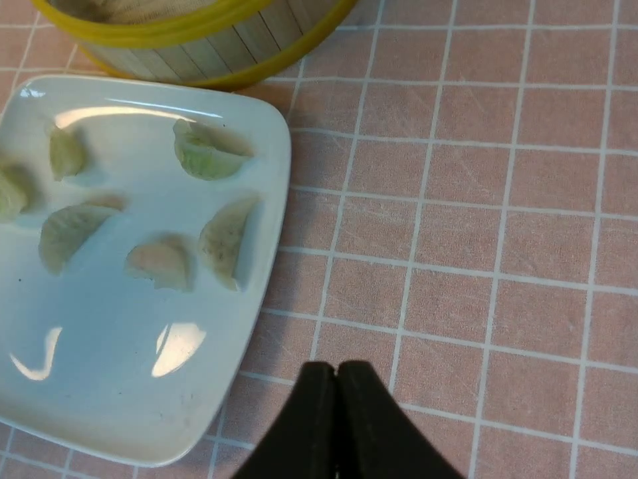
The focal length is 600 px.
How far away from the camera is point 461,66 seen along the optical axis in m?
0.38

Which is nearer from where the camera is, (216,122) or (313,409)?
(313,409)

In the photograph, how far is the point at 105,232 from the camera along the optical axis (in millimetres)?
411

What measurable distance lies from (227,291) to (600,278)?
0.21 metres

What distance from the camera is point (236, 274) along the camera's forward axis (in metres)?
0.37

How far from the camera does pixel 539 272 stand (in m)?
0.33

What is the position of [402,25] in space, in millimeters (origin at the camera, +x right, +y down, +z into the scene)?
(55, -140, 400)

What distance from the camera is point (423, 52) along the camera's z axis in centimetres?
39.1

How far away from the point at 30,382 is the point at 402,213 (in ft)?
0.87

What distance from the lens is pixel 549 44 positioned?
36.8 centimetres

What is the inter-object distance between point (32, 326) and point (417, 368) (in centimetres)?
25.8

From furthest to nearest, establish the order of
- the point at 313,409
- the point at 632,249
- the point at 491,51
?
the point at 491,51
the point at 632,249
the point at 313,409

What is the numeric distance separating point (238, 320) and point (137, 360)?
0.240 feet

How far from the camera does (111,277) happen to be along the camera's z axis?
40.1cm

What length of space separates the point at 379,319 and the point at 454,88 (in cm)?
15.1

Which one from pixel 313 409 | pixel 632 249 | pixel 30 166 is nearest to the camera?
pixel 313 409

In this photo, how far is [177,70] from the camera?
403 millimetres

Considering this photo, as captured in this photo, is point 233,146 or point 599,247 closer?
point 599,247

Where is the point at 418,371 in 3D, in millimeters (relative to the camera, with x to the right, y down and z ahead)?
(55, 73, 334)

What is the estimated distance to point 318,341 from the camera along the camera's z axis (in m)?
0.35

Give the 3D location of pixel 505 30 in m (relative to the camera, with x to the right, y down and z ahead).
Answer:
(0.116, -0.130, 0.379)

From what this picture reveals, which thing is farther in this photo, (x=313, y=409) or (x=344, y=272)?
(x=344, y=272)

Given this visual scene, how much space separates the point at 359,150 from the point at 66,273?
215mm
